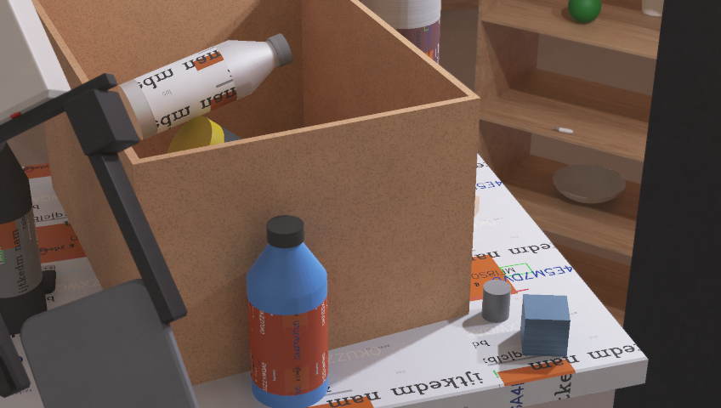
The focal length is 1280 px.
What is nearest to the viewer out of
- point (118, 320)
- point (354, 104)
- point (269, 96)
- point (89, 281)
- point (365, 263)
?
point (118, 320)

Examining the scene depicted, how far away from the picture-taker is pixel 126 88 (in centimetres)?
116.6

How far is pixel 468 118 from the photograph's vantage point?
108.6 cm

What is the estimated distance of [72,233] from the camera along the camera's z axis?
4.315 feet

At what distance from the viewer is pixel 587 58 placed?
4.120m

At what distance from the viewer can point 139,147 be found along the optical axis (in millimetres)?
1414

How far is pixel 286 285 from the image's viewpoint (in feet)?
3.320

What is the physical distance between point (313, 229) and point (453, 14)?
3465mm

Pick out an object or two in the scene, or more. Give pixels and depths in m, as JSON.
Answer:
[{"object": "bottle", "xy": [287, 320], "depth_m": 1.022}]

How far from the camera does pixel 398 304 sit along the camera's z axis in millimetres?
1149

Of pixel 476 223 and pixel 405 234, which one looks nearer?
pixel 405 234

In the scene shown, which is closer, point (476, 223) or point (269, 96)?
point (476, 223)

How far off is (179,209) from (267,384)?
16.6 centimetres

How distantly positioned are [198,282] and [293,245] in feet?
0.309

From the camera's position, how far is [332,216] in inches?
42.27

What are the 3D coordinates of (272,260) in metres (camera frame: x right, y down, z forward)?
(-0.070, 0.045, 1.015)

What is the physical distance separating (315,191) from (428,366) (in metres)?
0.191

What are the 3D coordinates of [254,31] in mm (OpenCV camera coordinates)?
(-116, -190, 1408)
